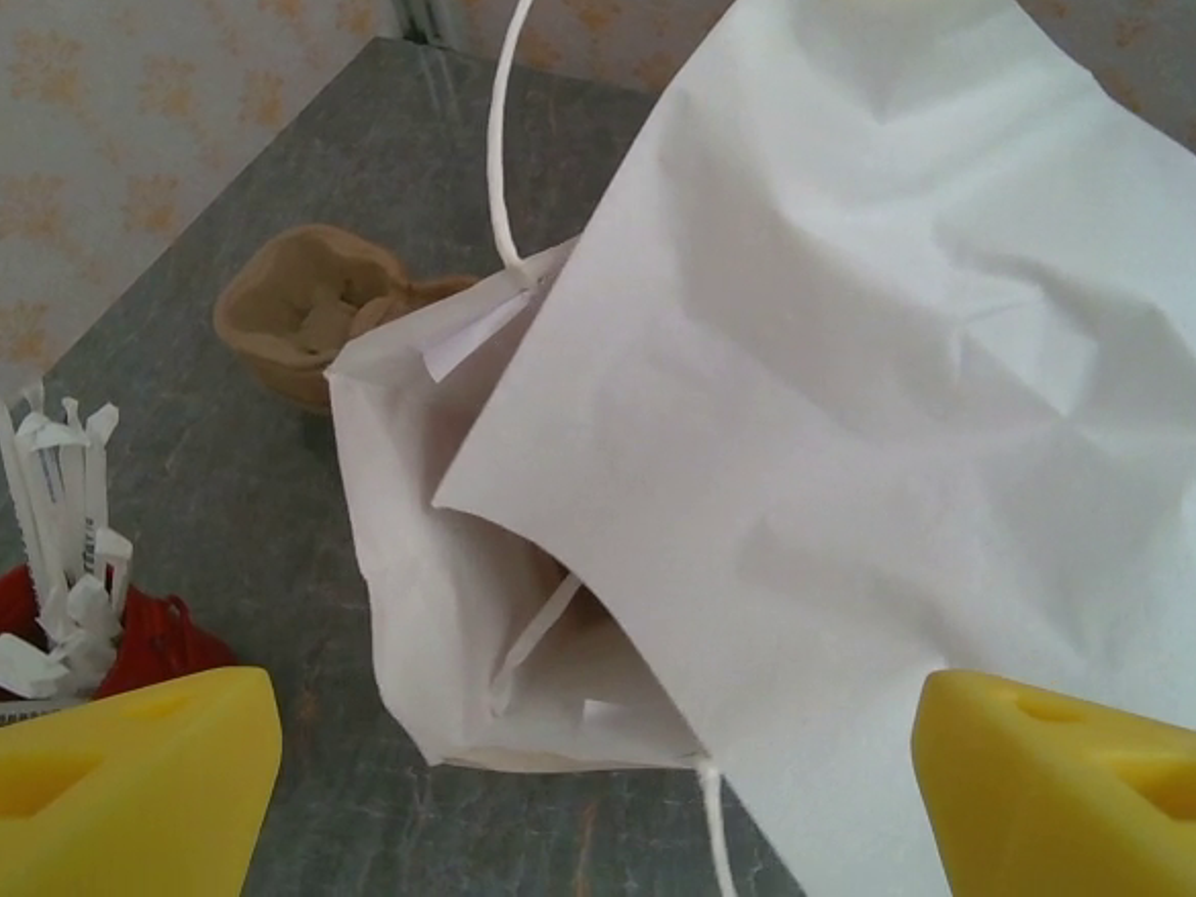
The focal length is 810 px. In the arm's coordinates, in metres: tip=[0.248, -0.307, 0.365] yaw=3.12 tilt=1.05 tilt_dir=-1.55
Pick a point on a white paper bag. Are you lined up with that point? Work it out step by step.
White paper bag: pixel (867, 401)
Spot straight below the gripper: (654, 890)
Error right in the picture: about 0.061 m
Error up in the picture: about 0.087 m
Picture right, in the arm's axes = (cos(yaw), sin(yaw)) = (cos(3.12), sin(3.12)) = (-1.000, 0.022)
Picture up, in the arm's axes = (-sin(yaw), cos(yaw)) = (-0.022, -1.000)
Move = error right * picture right + error up * picture up = 0.061 * (-1.000, 0.022) + 0.087 * (-0.022, -1.000) = (-0.063, -0.086) m
Goal = tip + move = (0.248, -0.307) + (-0.063, -0.086) = (0.185, -0.393) m
Distance to move = sqrt((-0.063)^2 + (-0.086)^2) = 0.107 m
Lined up (within 0.02 m)? 0.107 >= 0.02, so no
